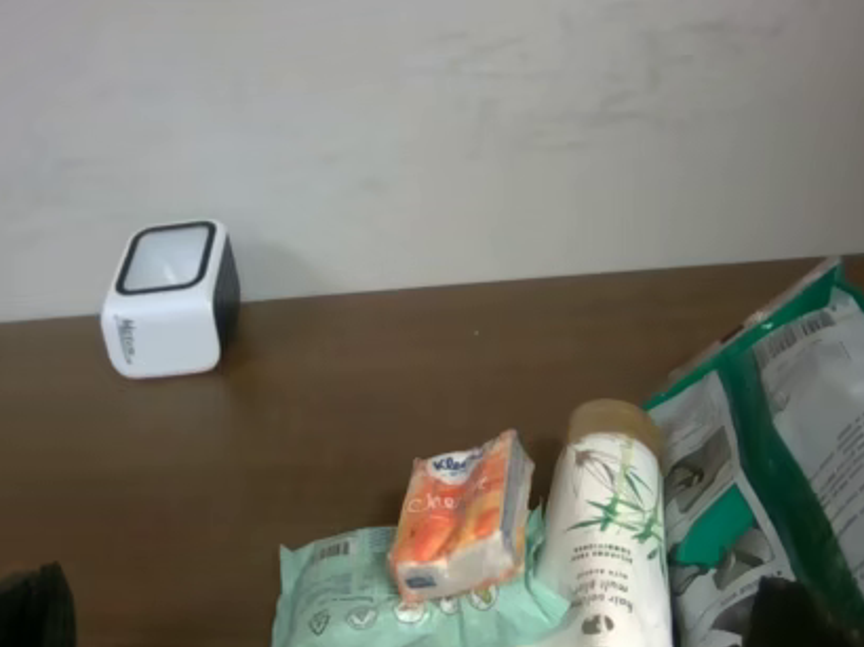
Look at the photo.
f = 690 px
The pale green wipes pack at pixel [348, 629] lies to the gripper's left.
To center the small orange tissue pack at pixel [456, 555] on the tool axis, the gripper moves 1 inch right and 4 inches down.
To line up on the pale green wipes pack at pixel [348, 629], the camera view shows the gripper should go down.
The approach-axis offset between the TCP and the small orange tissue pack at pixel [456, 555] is 5 inches.
